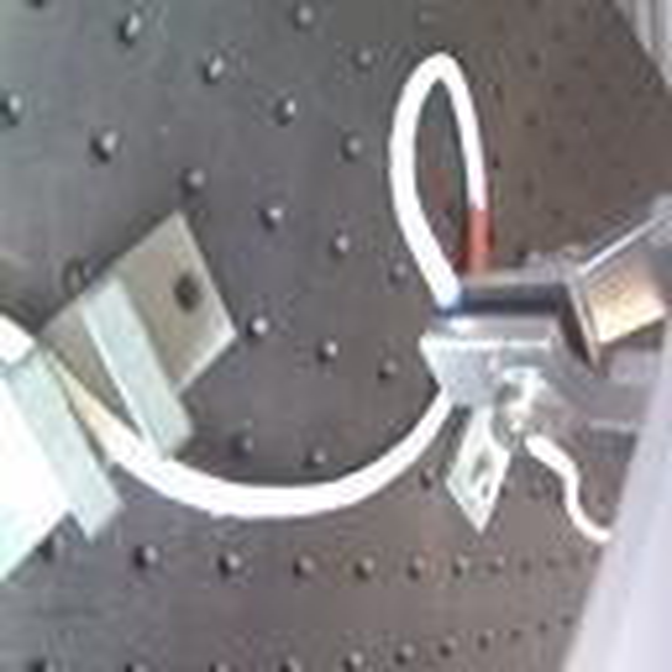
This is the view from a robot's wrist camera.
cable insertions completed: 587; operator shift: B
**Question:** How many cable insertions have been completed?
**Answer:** 587 cable insertions

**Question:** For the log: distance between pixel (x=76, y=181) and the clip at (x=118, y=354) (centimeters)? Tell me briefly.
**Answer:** The distance separating pixel (x=76, y=181) and the clip at (x=118, y=354) is roughly 4.1 cm.

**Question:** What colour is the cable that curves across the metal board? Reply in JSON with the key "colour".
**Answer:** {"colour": "white"}

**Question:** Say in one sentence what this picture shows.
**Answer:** A close-up, slightly blurry view of a white cable held by metal fixtures on a dark board full of regularly spaced holes.

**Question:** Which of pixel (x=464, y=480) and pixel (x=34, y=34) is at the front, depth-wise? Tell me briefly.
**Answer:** Of pixel (x=464, y=480) and pixel (x=34, y=34), the shallower in depth is pixel (x=34, y=34).

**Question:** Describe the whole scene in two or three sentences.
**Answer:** A dark metal board with rows of small holes fills the background. A thick white cable runs from a pale metal bracket on the left, curves along the bottom, and reaches a shiny metal fixture on the right, where a loop with red and blue bands sticks up. A pale, blurred shape covers the lower right edge.

